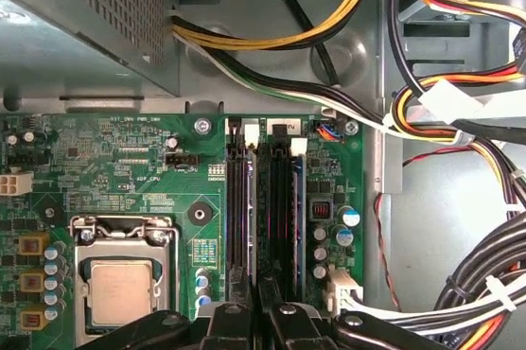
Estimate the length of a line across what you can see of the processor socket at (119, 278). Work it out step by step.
Real size ~ 5.1 cm
Edges: (75, 281), (179, 276)
Size in pixels = sqrt((179 - 75)**2 + (281 - 276)**2) = 104 px
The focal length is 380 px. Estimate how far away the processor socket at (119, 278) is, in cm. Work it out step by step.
Distance = focal length * real size / size in pixels = 380 * 5.1 / 104 = 18.6 cm
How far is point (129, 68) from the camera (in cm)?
10.9
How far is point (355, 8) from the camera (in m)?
0.148
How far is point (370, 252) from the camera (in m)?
0.190
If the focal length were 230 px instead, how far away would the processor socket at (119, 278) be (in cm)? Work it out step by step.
Distance = focal length * real size / size in pixels = 230 * 5.1 / 104 = 11.3 cm
